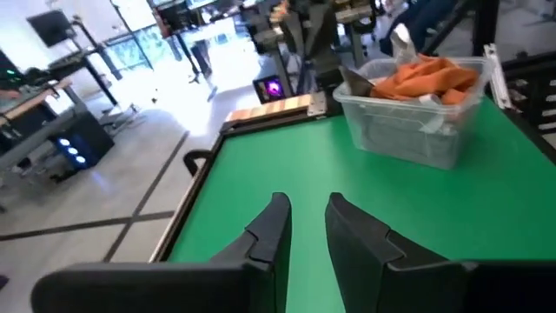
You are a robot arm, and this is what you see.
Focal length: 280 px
Input: Is the surface at [173, 78] set back farther from the camera than the surface at [168, 27]? Answer yes or no.
Output: Yes
Input: Is the surface at [52, 42] set back farther from the camera than the surface at [519, 209]? Answer yes or no.
Output: Yes
Input: Is the surface at [411, 74] set back farther from the camera than the surface at [173, 48]? Answer yes or no.
Output: No
Input: Let me know the depth of the surface at [504, 175].
Output: The depth is 0.48 metres.
Input: What is the Euclidean distance between the surface at [504, 175] and the surface at [411, 74]?
Output: Estimated: 0.24 metres.
